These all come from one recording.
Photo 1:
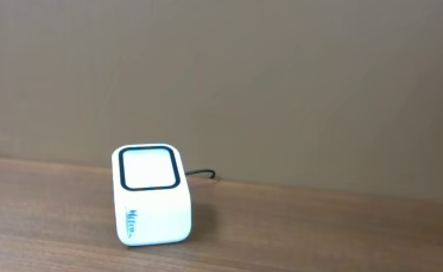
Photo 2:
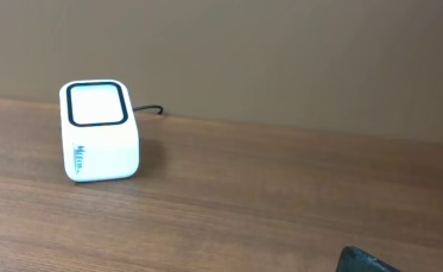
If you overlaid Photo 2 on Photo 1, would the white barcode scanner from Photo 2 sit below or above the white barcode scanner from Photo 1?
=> above
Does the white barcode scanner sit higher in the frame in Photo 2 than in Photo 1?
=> yes
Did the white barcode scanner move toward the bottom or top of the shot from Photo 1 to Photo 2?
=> top
